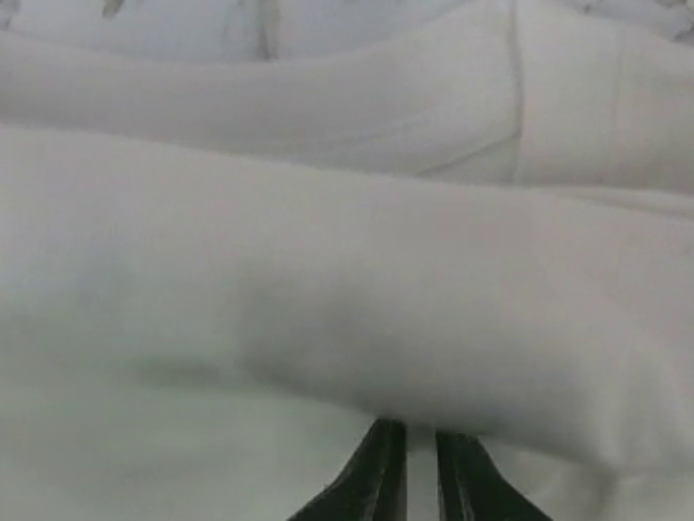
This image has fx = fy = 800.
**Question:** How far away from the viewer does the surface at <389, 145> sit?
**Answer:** Depth: 0.159 meters.

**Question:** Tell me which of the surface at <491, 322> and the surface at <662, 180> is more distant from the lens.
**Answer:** It's the surface at <662, 180>.

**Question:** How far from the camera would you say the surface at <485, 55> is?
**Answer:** 0.157 meters or so.

